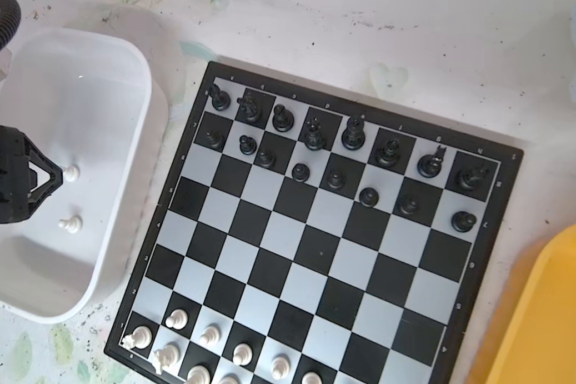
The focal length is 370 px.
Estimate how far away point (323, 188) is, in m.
0.328
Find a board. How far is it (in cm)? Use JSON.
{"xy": [325, 278], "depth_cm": 31.8}
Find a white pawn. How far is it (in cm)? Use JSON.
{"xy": [136, 341], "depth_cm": 33.1}
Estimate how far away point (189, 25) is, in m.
0.400
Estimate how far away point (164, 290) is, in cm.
35.1
